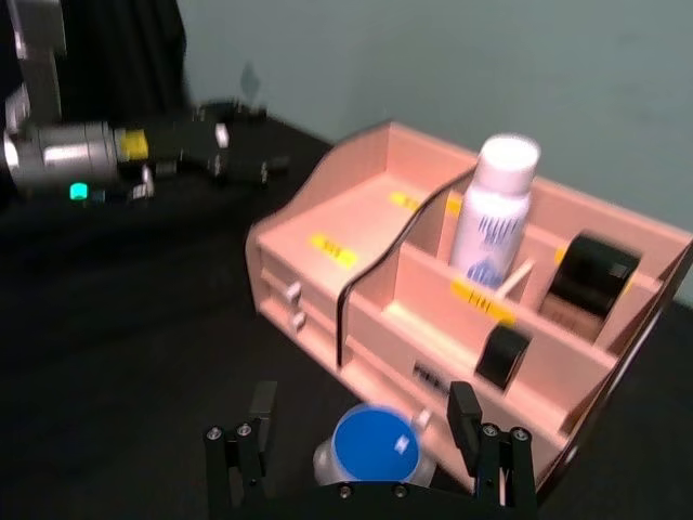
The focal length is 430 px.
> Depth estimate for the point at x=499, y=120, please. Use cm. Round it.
Approx. 50 centimeters.
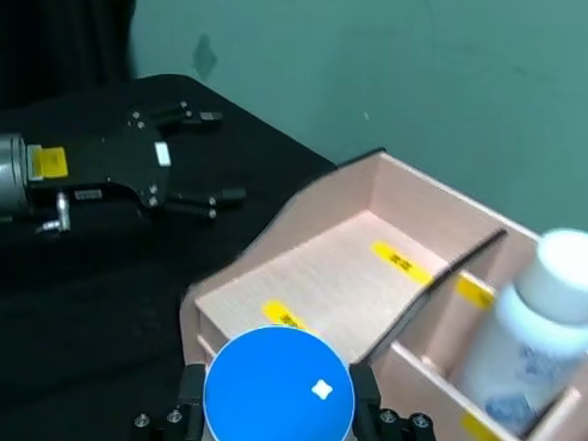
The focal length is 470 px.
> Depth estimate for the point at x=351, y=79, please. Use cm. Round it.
Approx. 56 centimeters.
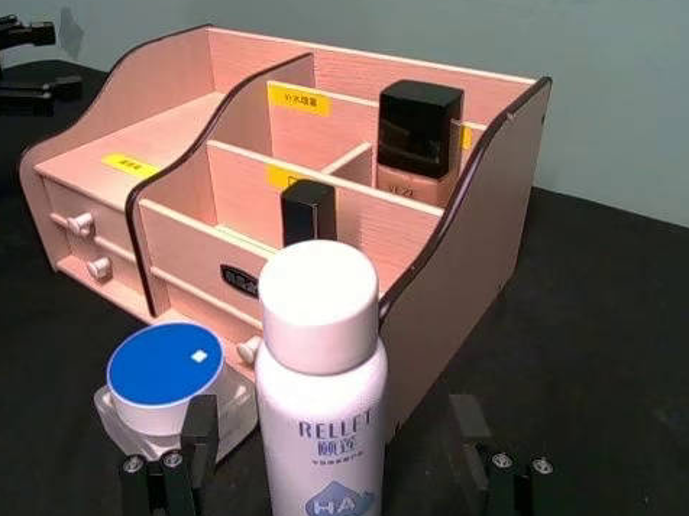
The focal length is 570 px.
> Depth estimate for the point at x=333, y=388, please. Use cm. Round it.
Approx. 17 centimeters.
